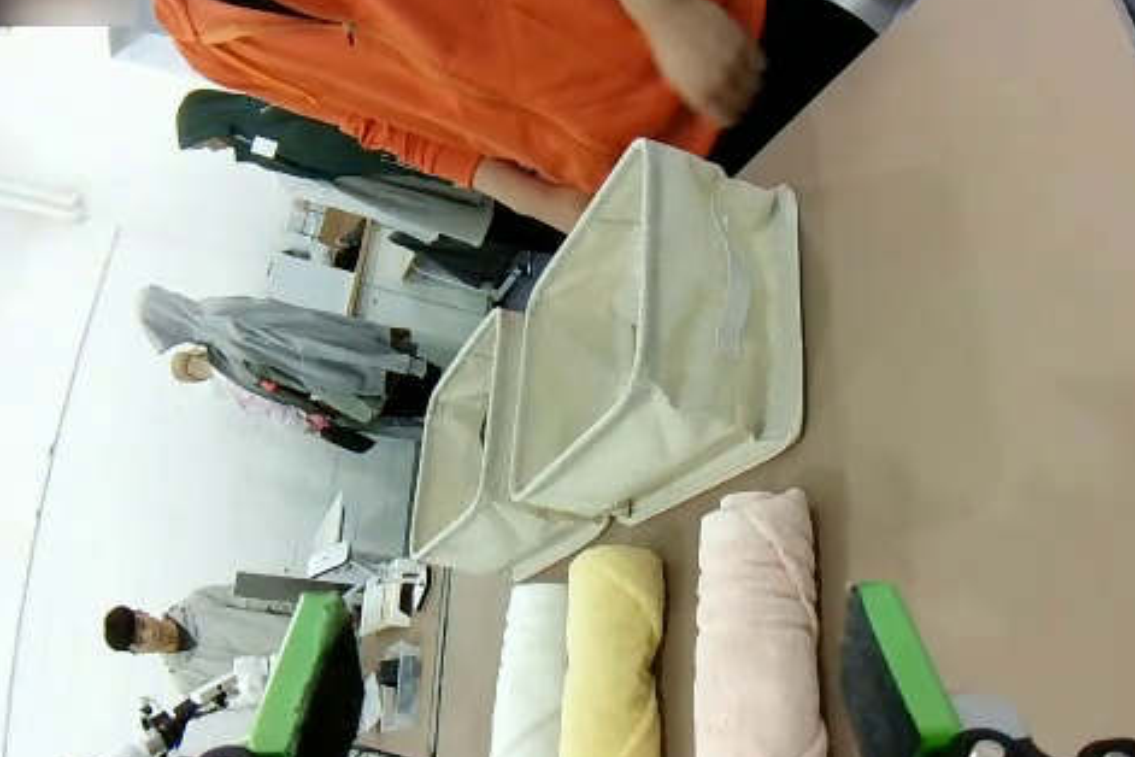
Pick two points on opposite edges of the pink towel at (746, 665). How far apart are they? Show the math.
Actual size: about 7.5 cm
Edge pixels: (695, 665), (818, 665)
Size in pixels = 818 - 695 = 123 px
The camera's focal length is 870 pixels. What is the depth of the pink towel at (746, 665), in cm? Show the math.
Distance = focal length * actual size / size in pixels = 870 * 7.5 / 123 = 53.0 cm
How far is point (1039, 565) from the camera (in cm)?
38.8
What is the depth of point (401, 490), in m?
5.04
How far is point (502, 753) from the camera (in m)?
0.77
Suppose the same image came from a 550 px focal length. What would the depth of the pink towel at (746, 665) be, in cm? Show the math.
Distance = focal length * actual size / size in pixels = 550 * 7.5 / 123 = 33.5 cm
